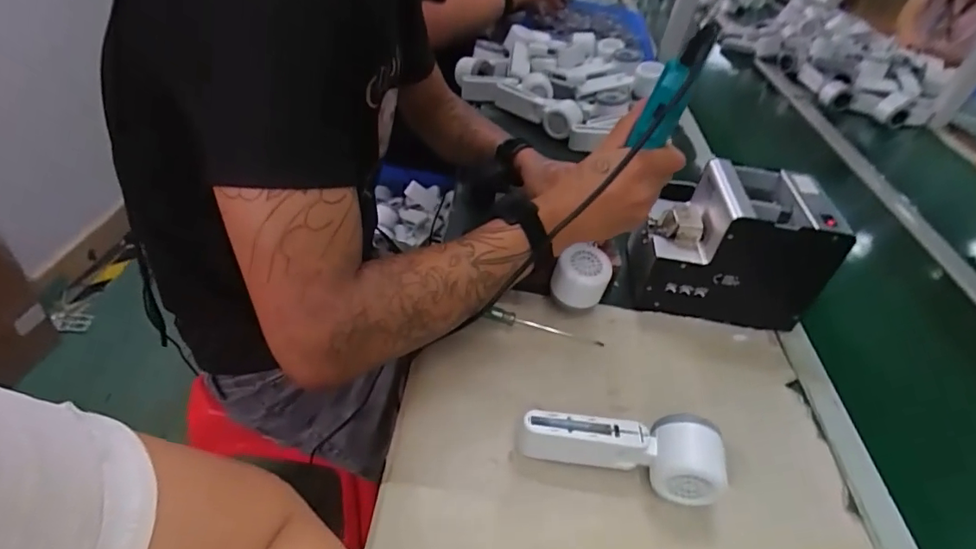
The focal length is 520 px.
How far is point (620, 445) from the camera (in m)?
0.408
